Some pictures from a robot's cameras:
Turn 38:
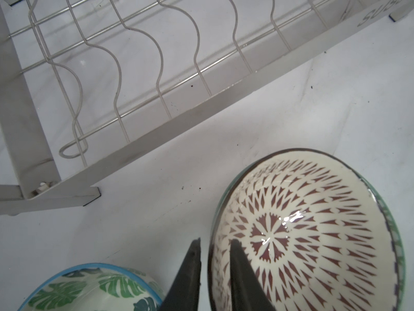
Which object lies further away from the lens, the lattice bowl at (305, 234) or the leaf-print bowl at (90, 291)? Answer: the leaf-print bowl
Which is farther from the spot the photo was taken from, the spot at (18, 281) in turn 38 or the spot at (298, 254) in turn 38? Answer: the spot at (18, 281) in turn 38
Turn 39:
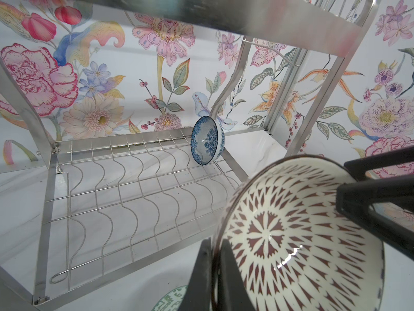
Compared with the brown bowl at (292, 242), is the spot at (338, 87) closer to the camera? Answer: no
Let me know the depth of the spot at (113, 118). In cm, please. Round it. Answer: 48cm
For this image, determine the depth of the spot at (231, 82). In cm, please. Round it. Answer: 40cm
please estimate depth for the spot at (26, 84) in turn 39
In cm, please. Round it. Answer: 36cm
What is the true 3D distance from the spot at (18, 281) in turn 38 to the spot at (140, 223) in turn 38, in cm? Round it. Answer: 13cm
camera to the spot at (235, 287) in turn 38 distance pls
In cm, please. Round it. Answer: 7cm
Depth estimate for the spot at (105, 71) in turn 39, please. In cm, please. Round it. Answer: 41cm
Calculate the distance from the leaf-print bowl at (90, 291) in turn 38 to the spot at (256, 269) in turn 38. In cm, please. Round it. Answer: 14cm
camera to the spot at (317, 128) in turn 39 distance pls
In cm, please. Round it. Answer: 63cm
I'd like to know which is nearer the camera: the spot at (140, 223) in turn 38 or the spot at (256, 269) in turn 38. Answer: the spot at (256, 269) in turn 38
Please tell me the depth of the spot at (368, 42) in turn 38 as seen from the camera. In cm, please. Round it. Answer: 18cm
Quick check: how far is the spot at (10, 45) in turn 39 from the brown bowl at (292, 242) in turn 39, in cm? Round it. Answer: 52cm
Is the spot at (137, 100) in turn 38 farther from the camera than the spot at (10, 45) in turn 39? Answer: no
